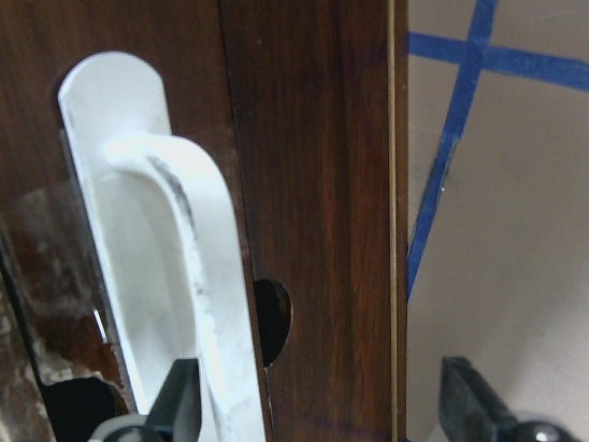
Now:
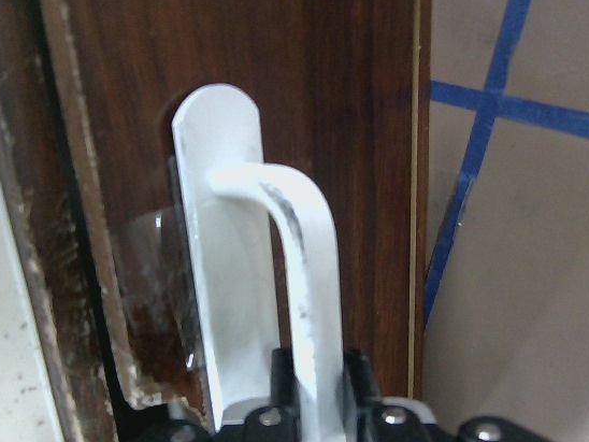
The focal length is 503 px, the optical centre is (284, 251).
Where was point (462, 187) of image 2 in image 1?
[445, 149]
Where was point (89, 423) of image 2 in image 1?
[19, 428]
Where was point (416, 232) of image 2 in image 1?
[396, 200]
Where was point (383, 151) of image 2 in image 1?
[356, 111]
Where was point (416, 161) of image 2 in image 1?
[394, 123]
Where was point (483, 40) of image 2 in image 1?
out of view
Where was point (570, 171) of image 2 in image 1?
[561, 129]
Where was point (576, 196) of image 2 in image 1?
[568, 156]
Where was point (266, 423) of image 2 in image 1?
on the gripper
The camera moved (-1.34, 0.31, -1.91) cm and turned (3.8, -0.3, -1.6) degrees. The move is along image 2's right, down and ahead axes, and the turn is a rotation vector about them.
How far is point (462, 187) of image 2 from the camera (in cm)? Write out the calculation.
In image 1: (445, 149)
Lens distortion: small
Without the rotation = (445, 149) rotated by (-3.8, 0.3, 1.6) degrees = (448, 188)
Parallax in x = 448 - 462 = -14 px
Pixels from centre = 448 - 284 = 164 px
Depth = (focal length * move right - pixels from centre * move ahead) / parallax = (503 * (-1.34) - 164 * (-1.91)) / (-14) = (-674.02 - (-313.24)) / (-14) = -360.78 / (-14) = 25.8 cm
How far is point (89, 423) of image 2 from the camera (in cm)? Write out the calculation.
In image 1: (19, 428)
Lens distortion: small
Without the rotation = (19, 428) rotated by (-3.8, 0.3, 1.6) degrees = (10, 458)
Parallax in x = 10 - 89 = -79 px
Pixels from centre = 10 - 284 = -274 px
Depth = (focal length * move right - pixels from centre * move ahead) / parallax = (503 * (-1.34) - (-274) * (-1.91)) / (-79) = (-674.02 - 523.34) / (-79) = -1197.36 / (-79) = 15.2 cm
